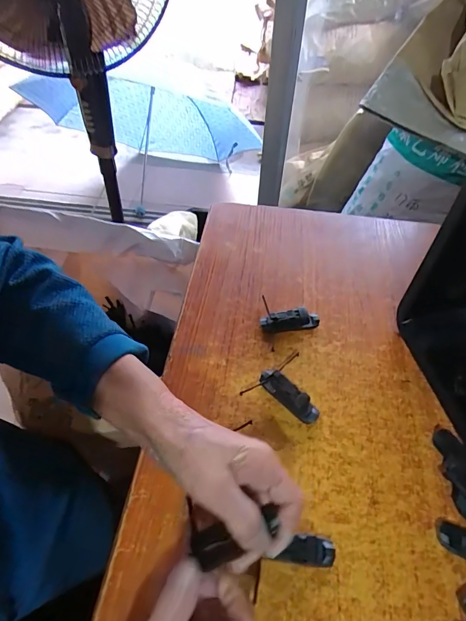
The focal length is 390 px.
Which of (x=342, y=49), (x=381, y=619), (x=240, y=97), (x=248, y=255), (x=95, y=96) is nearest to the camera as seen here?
(x=381, y=619)

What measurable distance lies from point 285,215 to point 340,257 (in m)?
0.109

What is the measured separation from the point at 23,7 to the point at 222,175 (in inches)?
46.56

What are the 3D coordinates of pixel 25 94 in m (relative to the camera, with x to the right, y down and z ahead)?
(-0.701, -0.731, 1.305)

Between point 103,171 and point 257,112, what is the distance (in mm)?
1454

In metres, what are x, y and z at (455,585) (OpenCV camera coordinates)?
(0.185, 0.228, 0.320)

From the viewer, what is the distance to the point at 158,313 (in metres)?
0.732

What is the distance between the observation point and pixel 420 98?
0.923 m

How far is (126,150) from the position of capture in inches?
71.77

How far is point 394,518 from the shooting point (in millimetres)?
350

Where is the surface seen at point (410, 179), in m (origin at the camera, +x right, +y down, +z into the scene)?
(0.469, -0.347, 1.022)

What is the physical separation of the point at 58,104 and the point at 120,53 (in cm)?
72.6

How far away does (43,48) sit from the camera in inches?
26.03

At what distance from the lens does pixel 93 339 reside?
1.048 feet

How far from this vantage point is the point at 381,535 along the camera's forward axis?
342 mm

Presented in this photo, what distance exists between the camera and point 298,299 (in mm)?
512

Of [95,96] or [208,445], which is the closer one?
[208,445]

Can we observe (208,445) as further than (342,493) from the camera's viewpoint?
No

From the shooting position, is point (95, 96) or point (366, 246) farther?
point (95, 96)

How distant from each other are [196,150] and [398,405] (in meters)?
1.601

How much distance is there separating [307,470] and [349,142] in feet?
3.856

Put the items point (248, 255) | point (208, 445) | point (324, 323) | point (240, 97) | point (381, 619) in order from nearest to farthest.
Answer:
point (208, 445) < point (381, 619) < point (324, 323) < point (248, 255) < point (240, 97)

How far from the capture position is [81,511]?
1.520 ft
